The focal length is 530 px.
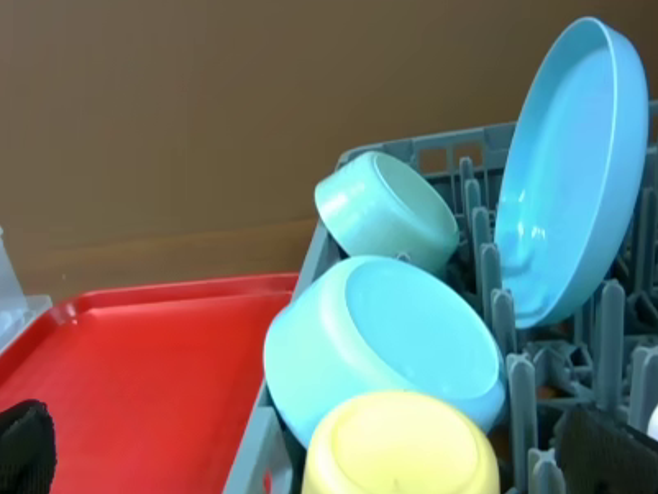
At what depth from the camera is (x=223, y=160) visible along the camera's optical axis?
0.641 m

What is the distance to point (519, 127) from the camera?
1.342 feet

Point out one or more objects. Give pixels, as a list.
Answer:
- cup [402,465]

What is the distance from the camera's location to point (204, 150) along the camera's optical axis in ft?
2.093

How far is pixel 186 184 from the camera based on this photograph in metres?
0.662

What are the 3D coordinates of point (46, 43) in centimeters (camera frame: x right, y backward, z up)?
(-32.9, -59.8, 23.8)

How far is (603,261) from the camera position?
0.267m

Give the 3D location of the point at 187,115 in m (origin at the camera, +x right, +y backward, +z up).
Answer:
(-0.167, -0.620, 0.156)

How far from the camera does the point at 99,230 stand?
0.709 meters

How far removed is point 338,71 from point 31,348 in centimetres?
42.1

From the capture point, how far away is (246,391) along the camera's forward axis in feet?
1.290

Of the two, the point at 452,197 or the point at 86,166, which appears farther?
the point at 86,166

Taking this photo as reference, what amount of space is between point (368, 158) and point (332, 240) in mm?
70

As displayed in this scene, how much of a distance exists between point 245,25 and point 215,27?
0.110ft

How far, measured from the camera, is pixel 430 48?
0.557 metres

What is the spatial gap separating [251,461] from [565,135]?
12.44 inches

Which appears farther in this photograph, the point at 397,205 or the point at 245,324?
the point at 245,324
